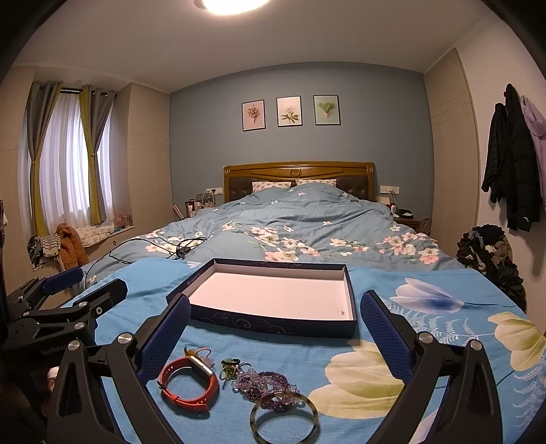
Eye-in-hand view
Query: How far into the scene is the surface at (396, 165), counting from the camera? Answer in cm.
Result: 209.1 cm
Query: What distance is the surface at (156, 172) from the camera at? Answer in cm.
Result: 246.9 cm
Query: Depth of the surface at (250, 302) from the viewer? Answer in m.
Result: 0.354 m
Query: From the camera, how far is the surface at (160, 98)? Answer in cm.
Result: 222.0 cm
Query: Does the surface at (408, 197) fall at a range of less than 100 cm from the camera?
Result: No
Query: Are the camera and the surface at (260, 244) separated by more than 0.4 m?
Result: Yes
